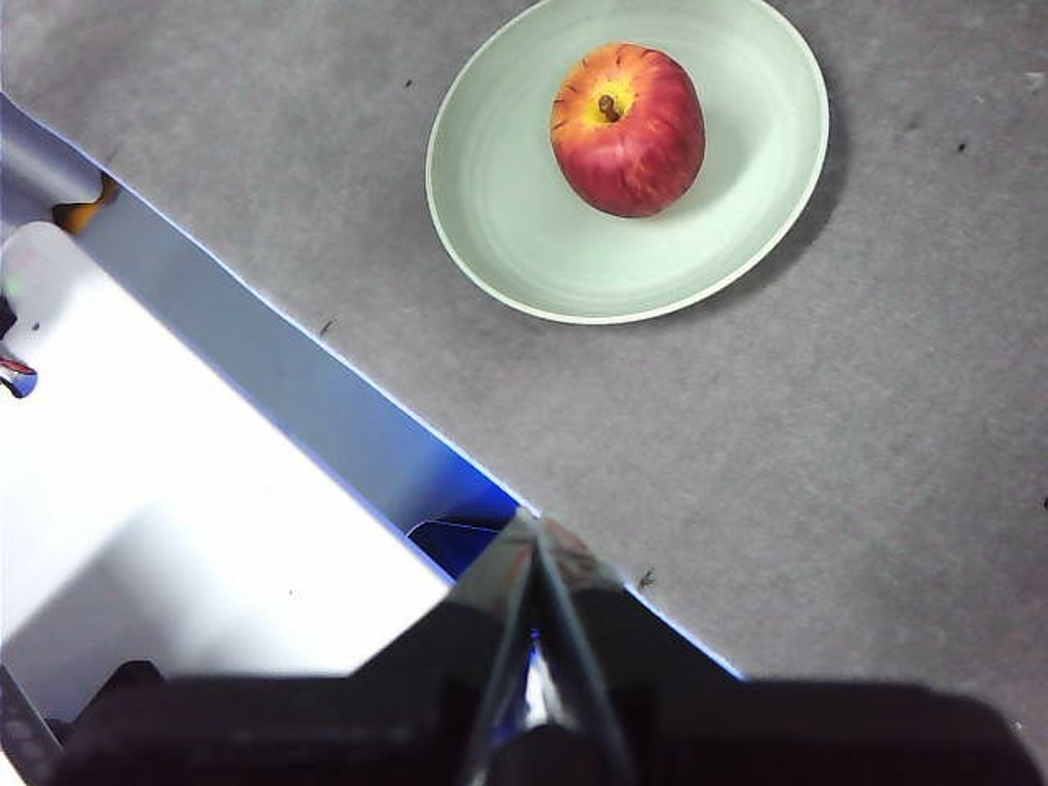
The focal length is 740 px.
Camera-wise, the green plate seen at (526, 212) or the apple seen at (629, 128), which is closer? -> the apple
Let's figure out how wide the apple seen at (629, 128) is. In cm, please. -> roughly 7.0 centimetres
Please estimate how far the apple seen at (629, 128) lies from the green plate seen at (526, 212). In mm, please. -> roughly 90 millimetres
